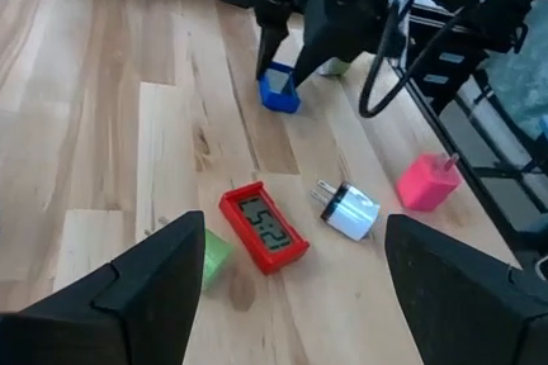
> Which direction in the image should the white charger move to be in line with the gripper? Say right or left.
left
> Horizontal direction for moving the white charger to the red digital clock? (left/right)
left
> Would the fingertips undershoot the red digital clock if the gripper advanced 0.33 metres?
no
